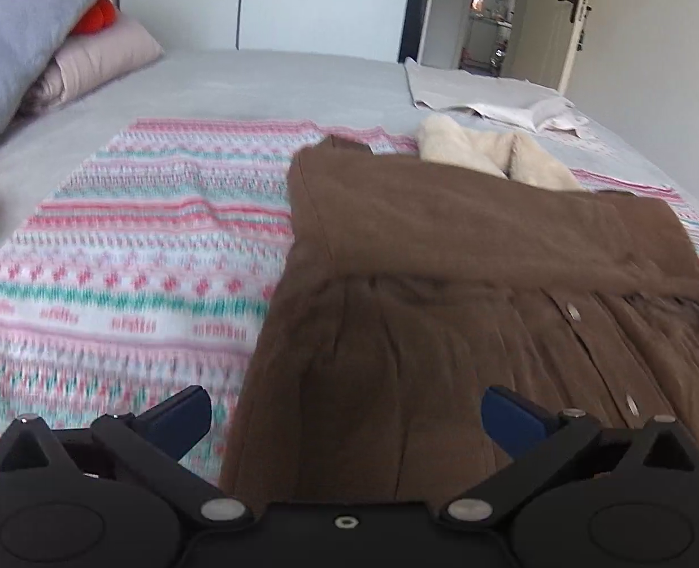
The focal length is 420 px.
> What's the range from the camera to the point at (336, 416)? (in cm) A rough figure will do.
22 cm
> Less than 70 cm between the lens and the point at (581, 301)? Answer yes or no.
Yes
> Estimate the camera's range to the point at (482, 1). (in cm) A rough figure will do.
364 cm
